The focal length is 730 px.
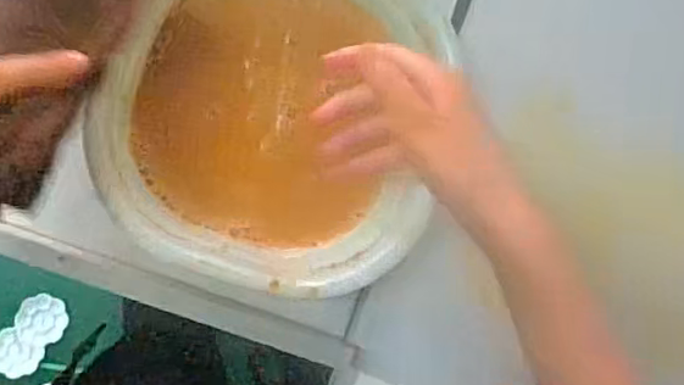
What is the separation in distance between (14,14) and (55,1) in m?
0.025

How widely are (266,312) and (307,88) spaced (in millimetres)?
174

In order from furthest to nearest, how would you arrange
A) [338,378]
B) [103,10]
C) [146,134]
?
1. [338,378]
2. [146,134]
3. [103,10]

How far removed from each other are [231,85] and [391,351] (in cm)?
23.5

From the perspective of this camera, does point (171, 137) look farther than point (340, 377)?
No

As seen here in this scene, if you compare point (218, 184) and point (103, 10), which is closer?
point (103, 10)

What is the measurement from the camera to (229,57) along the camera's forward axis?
517mm

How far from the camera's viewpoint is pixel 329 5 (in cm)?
51.8

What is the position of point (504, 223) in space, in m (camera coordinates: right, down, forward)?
(0.074, 0.014, 0.359)

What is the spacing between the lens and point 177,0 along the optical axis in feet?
1.615

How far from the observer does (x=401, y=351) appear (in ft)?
1.881

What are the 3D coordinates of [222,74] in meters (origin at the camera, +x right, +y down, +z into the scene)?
(-0.089, -0.086, 0.518)

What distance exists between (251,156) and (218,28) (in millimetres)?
96

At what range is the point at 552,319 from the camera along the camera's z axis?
35.4cm

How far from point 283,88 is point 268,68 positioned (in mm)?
18

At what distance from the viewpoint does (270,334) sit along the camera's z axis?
1.848 feet

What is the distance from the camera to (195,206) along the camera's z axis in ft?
1.725

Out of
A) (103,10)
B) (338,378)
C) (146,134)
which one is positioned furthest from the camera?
(338,378)

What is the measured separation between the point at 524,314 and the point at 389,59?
140 millimetres

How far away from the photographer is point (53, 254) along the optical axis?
0.495 metres

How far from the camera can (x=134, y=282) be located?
0.521m

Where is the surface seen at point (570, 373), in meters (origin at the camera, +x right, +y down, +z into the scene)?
(0.099, 0.080, 0.349)
